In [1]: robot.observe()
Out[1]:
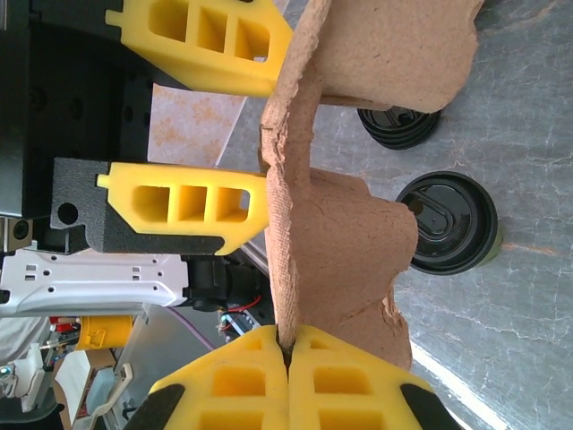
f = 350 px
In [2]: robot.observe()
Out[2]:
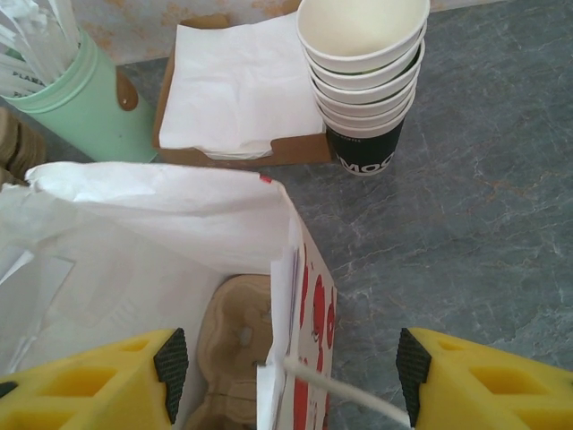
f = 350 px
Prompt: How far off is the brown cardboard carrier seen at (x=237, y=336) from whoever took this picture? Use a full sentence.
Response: Relative to the camera, the brown cardboard carrier seen at (x=237, y=336) sits at a depth of 33.6 centimetres.

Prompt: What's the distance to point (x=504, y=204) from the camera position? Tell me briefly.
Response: From the lens, point (x=504, y=204) is about 35.4 centimetres away.

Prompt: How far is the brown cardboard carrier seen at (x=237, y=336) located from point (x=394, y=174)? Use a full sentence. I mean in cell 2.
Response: The Euclidean distance from the brown cardboard carrier seen at (x=237, y=336) to point (x=394, y=174) measures 23.9 centimetres.

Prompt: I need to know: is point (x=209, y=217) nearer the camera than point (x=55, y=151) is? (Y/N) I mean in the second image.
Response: Y

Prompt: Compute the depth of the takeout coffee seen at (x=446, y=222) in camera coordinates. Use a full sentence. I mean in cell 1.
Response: Relative to the camera, the takeout coffee seen at (x=446, y=222) sits at a depth of 28.5 centimetres.

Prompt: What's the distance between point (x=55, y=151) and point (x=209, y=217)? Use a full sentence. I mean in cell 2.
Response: The segment joining point (x=55, y=151) and point (x=209, y=217) has a length of 48.1 centimetres.

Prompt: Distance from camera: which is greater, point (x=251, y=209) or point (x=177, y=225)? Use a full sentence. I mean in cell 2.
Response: Given point (x=251, y=209) and point (x=177, y=225), the farther one from the lens is point (x=177, y=225).

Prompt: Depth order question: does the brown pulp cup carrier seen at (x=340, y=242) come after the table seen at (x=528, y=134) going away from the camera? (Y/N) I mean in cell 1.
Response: N

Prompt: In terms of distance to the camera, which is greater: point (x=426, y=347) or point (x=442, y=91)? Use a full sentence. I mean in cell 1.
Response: Comparing point (x=426, y=347) with point (x=442, y=91), the object at greater depth is point (x=426, y=347).

